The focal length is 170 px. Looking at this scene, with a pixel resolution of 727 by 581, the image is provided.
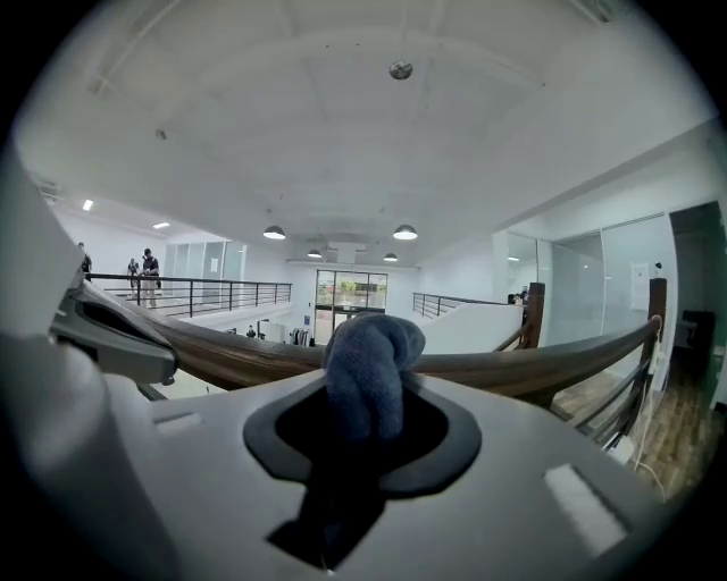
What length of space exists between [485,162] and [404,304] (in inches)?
251.15

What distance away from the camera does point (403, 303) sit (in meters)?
7.82

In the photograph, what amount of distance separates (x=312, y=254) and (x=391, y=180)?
3.90 m

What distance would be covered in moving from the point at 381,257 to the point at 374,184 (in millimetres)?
4298

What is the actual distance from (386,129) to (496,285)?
3164 mm

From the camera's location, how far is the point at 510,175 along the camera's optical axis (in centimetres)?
166.1

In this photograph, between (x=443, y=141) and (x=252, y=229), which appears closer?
(x=443, y=141)

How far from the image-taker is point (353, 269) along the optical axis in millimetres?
7922

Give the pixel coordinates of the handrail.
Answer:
(546, 369)

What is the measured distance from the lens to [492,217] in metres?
2.23

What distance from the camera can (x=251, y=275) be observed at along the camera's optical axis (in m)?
5.17

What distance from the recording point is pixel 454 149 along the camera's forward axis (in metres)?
2.29

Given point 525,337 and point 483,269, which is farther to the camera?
point 483,269

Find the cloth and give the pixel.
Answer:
(369, 364)

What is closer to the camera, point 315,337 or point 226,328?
point 226,328

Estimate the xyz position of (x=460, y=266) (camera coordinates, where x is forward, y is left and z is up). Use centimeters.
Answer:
(382.0, -221.3, 48.1)

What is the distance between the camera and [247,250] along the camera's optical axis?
4.80m

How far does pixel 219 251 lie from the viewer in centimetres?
474.0

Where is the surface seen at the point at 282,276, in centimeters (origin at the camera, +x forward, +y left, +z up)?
(723.8, 384.8, 44.2)
